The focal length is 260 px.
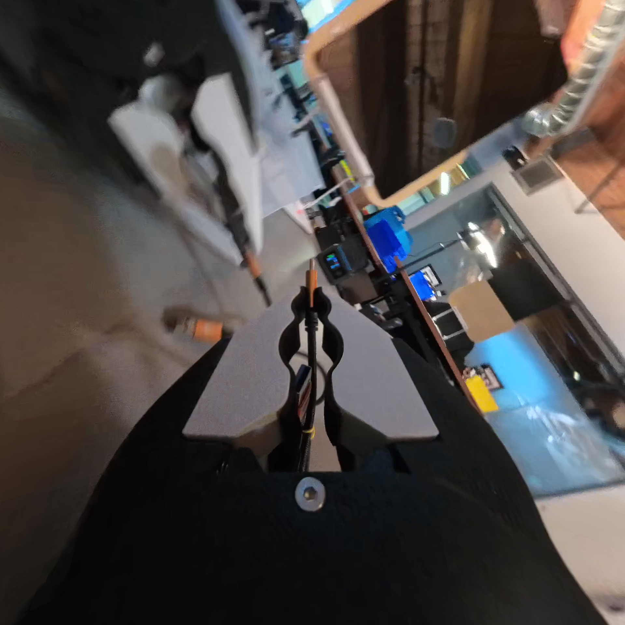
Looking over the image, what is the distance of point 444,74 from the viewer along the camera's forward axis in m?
0.525

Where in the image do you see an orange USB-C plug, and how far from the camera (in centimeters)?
(311,279), 13.6 centimeters

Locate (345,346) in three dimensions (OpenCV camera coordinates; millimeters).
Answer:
(11, 12, 92)

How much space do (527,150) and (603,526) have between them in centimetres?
437.5

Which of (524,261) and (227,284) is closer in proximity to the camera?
(227,284)

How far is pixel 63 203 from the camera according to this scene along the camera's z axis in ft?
0.475

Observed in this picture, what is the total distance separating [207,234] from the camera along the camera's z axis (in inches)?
6.89

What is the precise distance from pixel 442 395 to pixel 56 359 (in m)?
0.152

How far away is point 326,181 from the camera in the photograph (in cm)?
225.2

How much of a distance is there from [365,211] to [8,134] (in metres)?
3.976

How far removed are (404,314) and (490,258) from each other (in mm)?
617

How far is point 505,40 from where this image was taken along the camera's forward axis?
501 millimetres

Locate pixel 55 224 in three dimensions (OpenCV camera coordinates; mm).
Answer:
(-134, -46, 137)

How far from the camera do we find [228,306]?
0.755ft

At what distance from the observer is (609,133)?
9.482 ft

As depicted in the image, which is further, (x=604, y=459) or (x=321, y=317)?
(x=604, y=459)

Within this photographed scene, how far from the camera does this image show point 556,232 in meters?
3.192

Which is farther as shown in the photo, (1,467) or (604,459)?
(604,459)

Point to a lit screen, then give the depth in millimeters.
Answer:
[333, 265], 550 millimeters
